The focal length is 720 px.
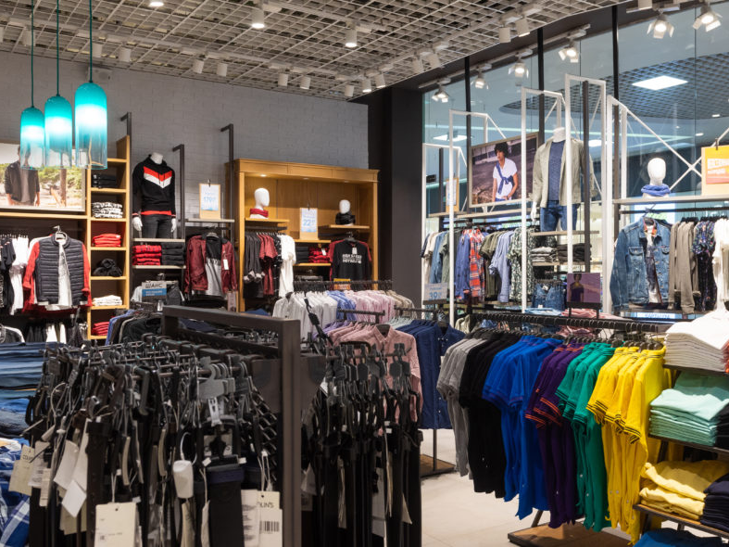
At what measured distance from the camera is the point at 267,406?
173 cm

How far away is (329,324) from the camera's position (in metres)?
5.15

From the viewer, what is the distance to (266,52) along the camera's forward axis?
24.7 feet

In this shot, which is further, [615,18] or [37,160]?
[615,18]

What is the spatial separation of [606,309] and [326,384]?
393 centimetres

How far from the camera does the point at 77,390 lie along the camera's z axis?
209 cm

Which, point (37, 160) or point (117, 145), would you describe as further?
point (117, 145)

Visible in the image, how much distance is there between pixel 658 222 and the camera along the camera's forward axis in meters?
5.79

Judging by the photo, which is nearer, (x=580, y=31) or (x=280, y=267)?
(x=580, y=31)

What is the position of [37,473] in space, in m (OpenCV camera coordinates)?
(-0.87, 0.53, 1.96)

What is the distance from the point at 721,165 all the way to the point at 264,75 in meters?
5.06

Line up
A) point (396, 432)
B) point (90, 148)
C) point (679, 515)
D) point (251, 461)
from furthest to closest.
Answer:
point (90, 148) → point (679, 515) → point (396, 432) → point (251, 461)

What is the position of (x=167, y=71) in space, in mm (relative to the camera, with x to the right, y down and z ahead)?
(-2187, -2242, 8114)

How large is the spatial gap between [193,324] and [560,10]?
414 cm

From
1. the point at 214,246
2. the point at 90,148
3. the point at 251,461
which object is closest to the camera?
the point at 251,461

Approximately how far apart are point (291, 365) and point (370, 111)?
8.16 meters

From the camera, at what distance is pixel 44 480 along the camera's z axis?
193 cm

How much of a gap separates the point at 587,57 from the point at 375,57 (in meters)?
2.22

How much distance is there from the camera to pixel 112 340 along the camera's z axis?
5005 mm

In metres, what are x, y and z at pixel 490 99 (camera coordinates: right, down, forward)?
(1.50, -2.06, 8.45)

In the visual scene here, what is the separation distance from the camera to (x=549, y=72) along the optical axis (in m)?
7.68

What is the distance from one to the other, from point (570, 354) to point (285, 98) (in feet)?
22.0

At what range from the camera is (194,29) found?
6.84 m
